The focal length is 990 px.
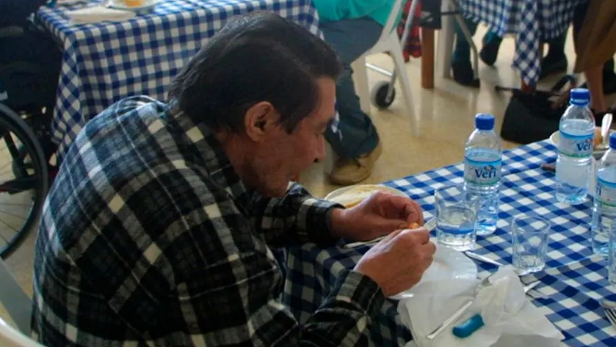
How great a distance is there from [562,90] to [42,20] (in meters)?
2.03

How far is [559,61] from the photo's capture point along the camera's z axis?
14.2 ft

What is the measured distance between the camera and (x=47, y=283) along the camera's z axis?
136 centimetres

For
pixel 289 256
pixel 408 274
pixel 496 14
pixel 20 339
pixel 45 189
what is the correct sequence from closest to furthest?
1. pixel 20 339
2. pixel 408 274
3. pixel 289 256
4. pixel 45 189
5. pixel 496 14

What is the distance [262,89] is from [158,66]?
5.78 ft

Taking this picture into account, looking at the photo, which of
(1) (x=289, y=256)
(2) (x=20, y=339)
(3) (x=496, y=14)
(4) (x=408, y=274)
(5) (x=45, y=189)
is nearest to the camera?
(2) (x=20, y=339)

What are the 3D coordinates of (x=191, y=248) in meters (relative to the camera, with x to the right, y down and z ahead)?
(-0.14, 0.09, 1.25)

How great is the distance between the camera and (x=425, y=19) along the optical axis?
13.9 feet

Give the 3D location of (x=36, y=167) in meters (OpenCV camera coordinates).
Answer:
(-0.78, -0.02, 2.96)

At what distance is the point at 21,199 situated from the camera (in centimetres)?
346

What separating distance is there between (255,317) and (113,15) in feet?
6.32

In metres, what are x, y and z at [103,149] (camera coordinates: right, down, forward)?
(-0.27, -0.03, 1.35)

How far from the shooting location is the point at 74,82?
2905 millimetres

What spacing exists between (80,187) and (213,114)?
197 millimetres

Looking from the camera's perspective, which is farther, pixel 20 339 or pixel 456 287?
pixel 456 287

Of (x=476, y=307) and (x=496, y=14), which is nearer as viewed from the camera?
(x=476, y=307)

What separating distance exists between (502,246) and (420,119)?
248cm

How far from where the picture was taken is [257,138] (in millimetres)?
1341

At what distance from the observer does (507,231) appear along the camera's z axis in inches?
63.5

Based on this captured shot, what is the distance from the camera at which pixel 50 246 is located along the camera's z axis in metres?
1.36

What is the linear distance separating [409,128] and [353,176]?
0.57m

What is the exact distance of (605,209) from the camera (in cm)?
155

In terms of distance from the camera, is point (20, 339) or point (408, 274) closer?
point (20, 339)
